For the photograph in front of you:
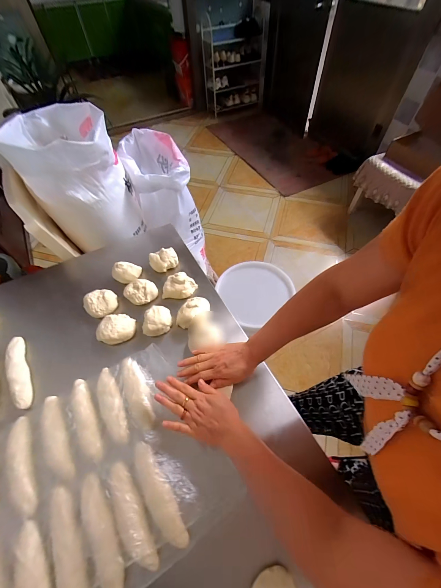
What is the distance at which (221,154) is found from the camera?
242.6 centimetres

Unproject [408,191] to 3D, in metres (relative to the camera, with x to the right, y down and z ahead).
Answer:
(1.154, -0.626, 1.501)

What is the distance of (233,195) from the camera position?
206.5cm

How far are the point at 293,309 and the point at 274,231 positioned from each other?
1497 millimetres

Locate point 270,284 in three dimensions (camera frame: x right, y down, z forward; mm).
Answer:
(223, -43, 1098)

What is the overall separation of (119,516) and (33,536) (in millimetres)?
135

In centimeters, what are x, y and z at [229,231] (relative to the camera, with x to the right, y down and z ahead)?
(6.8, -45.9, 184.9)

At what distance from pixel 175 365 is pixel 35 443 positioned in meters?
0.282

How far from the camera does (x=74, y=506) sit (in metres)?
0.409

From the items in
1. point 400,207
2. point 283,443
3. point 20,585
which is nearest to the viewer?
point 20,585

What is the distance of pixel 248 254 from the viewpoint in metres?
1.736

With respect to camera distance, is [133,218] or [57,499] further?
[133,218]

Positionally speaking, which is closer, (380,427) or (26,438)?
(380,427)

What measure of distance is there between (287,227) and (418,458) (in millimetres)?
1794

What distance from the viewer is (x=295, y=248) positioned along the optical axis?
1745mm

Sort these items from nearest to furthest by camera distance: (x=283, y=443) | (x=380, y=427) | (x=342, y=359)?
(x=380, y=427)
(x=283, y=443)
(x=342, y=359)

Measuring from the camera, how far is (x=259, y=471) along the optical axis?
0.352 meters

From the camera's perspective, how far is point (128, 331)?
0.587 m

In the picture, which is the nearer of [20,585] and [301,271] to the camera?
[20,585]

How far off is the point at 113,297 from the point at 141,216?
1.334ft

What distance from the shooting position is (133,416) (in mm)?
478

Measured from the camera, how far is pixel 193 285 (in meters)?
0.659

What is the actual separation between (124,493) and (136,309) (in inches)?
15.51
